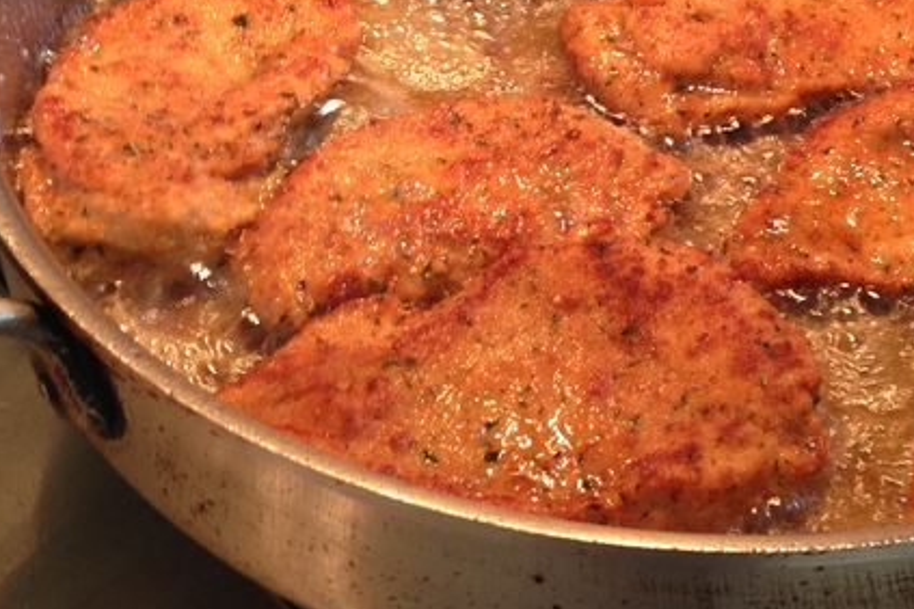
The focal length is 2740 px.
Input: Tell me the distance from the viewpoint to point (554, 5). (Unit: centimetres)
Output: 71.8
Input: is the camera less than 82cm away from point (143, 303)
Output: yep
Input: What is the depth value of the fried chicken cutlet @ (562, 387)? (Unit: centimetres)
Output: 58.6
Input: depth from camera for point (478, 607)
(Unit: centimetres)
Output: 52.5
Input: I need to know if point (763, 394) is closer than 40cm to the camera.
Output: nope
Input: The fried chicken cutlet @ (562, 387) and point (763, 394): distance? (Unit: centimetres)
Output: 4.4
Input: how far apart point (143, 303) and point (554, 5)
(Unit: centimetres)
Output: 14.3
